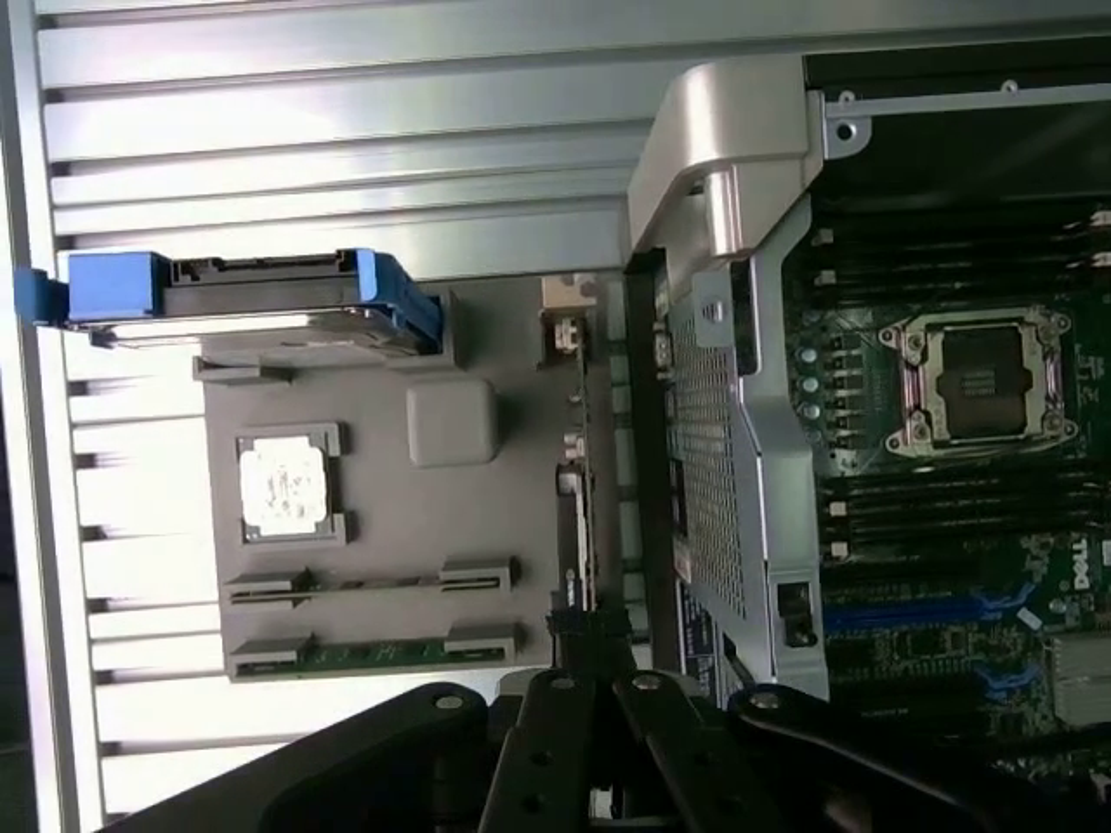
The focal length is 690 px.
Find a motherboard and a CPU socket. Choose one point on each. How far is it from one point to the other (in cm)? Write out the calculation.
Motherboard: pixel (950, 330), depth ≈ 35.3 cm
CPU socket: pixel (981, 368), depth ≈ 35.3 cm
Offset in the image plane ≈ 2.6 cm
Depth offset = 35.3 - 35.3 = 0.0 cm
Distance = √(offset in the image plane² + depth offset²) = √(2.6² + 0.0²) = 2.6 cm
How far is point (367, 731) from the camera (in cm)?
9.2
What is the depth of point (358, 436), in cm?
36.2
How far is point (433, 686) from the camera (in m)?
0.106
